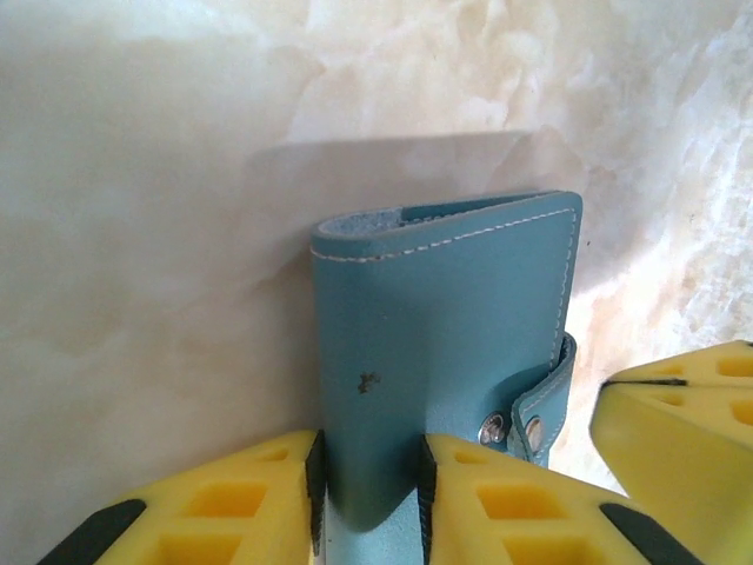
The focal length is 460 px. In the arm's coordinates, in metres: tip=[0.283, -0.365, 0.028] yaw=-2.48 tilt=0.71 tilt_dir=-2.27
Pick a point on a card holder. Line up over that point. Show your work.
Card holder: pixel (442, 297)
Going straight down, the gripper lands at: (372, 455)
Gap right in the image: about 0.009 m
Gap up in the image: about 0.035 m
Image right, in the arm's axes = (cos(yaw), sin(yaw)) = (cos(-2.48), sin(-2.48)) = (-0.789, -0.614)
Image up, in the arm's axes = (-sin(yaw), cos(yaw)) = (0.614, -0.789)
Move = gap right * image right + gap up * image up = 0.009 * (-0.789, -0.614) + 0.035 * (0.614, -0.789) = (0.014, -0.033) m
New position = tip + move = (0.283, -0.365) + (0.014, -0.033) = (0.297, -0.398) m
Distance to move = sqrt(0.014^2 + (-0.033)^2) = 0.036 m
Lined up to begin with (within 0.02 m)? 0.036 >= 0.02, so no
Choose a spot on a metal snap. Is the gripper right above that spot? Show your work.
Metal snap: pixel (534, 429)
Going straight down, the gripper lands at: (372, 455)
Gap right in the image: about 0.039 m
Gap up in the image: about -0.004 m
Image right, in the arm's axes = (cos(yaw), sin(yaw)) = (cos(-2.48), sin(-2.48)) = (-0.789, -0.614)
Image up, in the arm's axes = (-sin(yaw), cos(yaw)) = (0.614, -0.789)
Move = gap right * image right + gap up * image up = 0.039 * (-0.789, -0.614) + (-0.004) * (0.614, -0.789) = (-0.033, -0.021) m
New position = tip + move = (0.283, -0.365) + (-0.033, -0.021) = (0.250, -0.386) m
Distance to move = sqrt((-0.033)^2 + (-0.021)^2) = 0.039 m
Lined up (within 0.02 m)? 0.039 >= 0.02, so no
